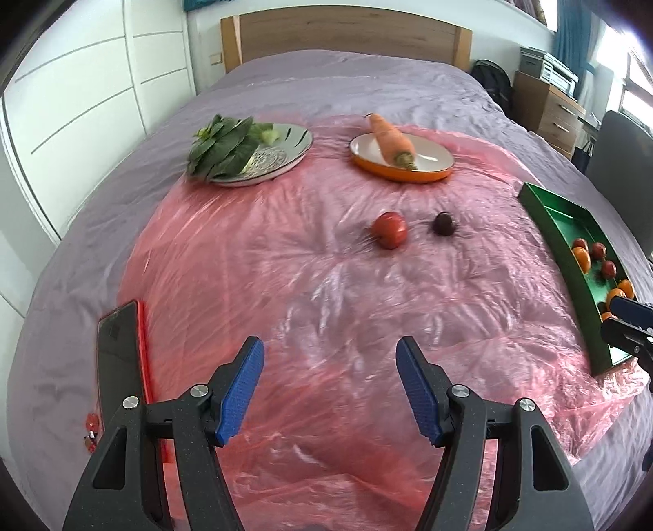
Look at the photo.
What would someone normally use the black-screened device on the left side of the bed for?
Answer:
Calls, messages and apps
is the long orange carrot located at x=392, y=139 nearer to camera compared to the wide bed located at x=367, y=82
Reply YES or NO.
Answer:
YES
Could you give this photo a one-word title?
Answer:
Vegetables
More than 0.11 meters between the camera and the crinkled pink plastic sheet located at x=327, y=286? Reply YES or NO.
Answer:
YES
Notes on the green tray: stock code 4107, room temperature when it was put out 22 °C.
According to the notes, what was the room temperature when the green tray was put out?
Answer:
22 °C
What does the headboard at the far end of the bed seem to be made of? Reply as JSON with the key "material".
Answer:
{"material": "wood"}
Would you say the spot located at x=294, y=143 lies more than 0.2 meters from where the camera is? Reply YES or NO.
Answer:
YES
